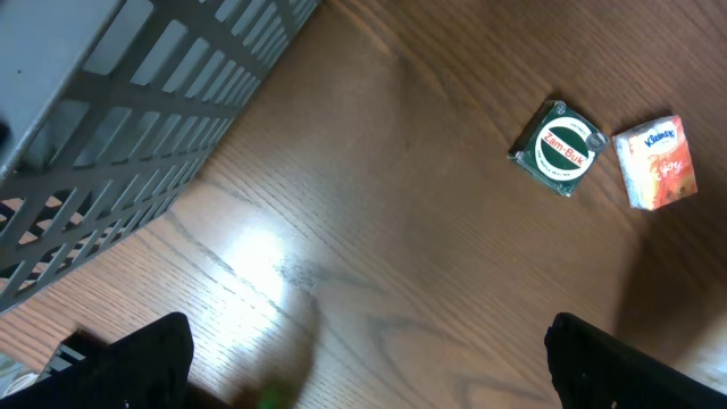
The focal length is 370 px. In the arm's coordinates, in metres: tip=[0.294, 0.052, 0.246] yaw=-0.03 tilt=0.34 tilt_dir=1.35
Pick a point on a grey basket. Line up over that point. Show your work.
Grey basket: pixel (134, 101)
Spot straight below the gripper: (346, 207)
Offset right in the image ≈ -0.085 m
Offset up in the image ≈ 0.066 m
Image right, in the arm's axes = (cos(yaw), sin(yaw)) = (cos(-0.03), sin(-0.03)) = (1.000, -0.030)
Image up, in the arm's axes = (-sin(yaw), cos(yaw)) = (0.030, 1.000)
Move = offset right · image right + offset up · image up = -0.085 · (1.000, -0.030) + 0.066 · (0.030, 1.000) = (-0.083, 0.069) m
Goal = tip + move = (0.294, 0.052) + (-0.083, 0.069) = (0.211, 0.121) m
Distance to move = √((-0.083)² + 0.069²) = 0.108 m
Lined up to begin with (within 0.02 m)? 0.108 ≥ 0.02, so no
